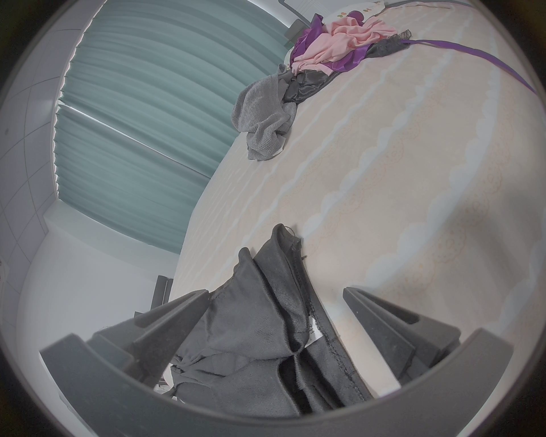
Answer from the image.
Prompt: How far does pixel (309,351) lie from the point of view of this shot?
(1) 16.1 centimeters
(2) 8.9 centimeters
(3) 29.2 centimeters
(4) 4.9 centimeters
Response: (2)

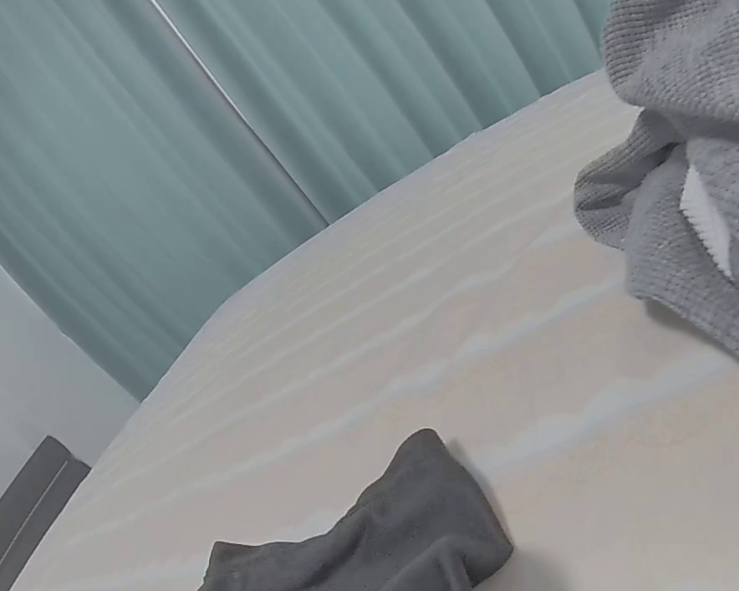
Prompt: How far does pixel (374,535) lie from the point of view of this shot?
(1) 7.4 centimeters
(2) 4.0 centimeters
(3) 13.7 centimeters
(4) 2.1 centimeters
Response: (3)

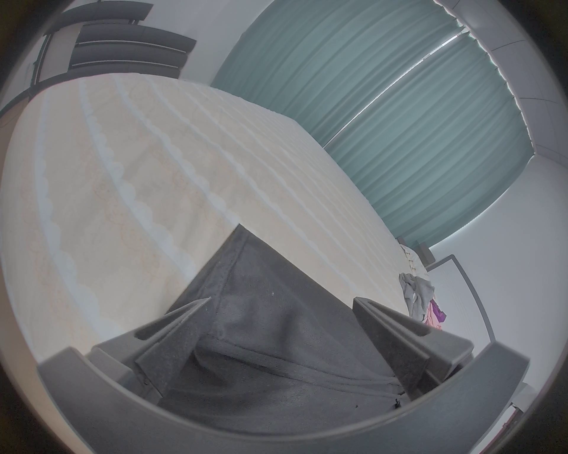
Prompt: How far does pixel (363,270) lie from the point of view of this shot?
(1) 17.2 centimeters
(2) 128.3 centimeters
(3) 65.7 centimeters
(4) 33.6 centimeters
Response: (4)

